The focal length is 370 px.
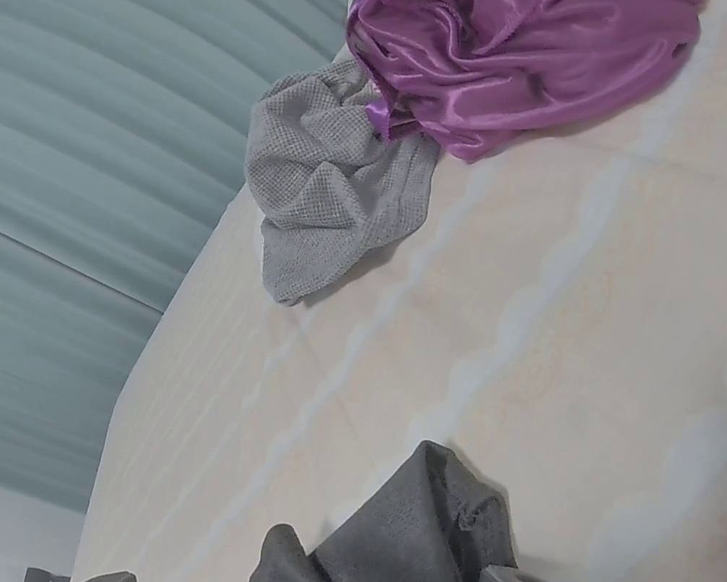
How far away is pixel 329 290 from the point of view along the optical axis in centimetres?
26.9

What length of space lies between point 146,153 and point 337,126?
51.48 inches

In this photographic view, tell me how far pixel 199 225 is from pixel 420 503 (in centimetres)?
147.4

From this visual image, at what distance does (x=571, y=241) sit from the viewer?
0.471ft

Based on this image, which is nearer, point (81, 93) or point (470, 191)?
point (470, 191)

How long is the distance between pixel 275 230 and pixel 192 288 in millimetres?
654

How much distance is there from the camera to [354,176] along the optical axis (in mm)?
253

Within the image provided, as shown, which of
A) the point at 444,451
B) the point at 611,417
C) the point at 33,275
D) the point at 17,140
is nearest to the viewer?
the point at 611,417

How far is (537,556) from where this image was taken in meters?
0.086

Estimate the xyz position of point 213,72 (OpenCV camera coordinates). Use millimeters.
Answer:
(-489, -798, 1222)

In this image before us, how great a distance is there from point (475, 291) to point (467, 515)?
9.5 cm

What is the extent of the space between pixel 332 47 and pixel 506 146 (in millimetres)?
1394

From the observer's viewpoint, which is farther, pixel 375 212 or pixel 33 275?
pixel 33 275

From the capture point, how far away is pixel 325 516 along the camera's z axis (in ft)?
0.484

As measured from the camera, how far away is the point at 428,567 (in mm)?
98

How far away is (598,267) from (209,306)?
564mm

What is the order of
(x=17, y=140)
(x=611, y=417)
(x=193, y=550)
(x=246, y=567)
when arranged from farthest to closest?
1. (x=17, y=140)
2. (x=193, y=550)
3. (x=246, y=567)
4. (x=611, y=417)

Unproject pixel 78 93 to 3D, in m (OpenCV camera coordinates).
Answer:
(-0.953, -0.773, 1.076)

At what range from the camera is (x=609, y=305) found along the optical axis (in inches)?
4.65

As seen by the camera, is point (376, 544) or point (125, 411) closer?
point (376, 544)

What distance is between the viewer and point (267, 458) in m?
0.210

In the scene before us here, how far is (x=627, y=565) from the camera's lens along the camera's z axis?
0.229 ft

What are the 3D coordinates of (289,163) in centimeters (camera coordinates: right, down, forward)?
(-4.9, -8.9, 26.0)
